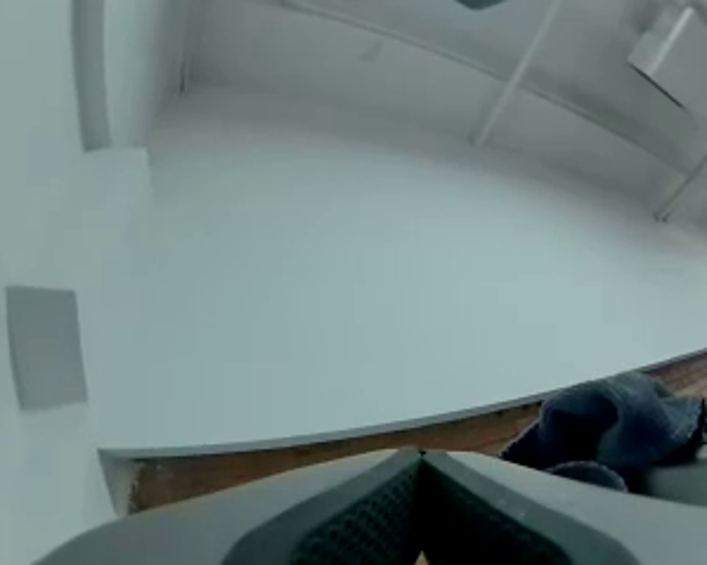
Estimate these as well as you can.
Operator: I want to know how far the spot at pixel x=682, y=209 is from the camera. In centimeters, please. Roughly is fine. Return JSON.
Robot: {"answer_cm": 249}
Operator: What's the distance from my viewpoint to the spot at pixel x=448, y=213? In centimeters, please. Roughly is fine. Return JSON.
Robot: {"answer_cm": 138}
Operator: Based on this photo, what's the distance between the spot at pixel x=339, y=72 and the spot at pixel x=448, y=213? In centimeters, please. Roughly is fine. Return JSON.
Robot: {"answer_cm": 89}
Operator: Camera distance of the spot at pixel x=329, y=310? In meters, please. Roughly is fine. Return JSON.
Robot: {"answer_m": 0.94}
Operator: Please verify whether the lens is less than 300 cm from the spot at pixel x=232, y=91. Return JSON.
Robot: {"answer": true}
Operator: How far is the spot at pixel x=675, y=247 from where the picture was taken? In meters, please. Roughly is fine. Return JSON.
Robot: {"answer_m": 2.06}
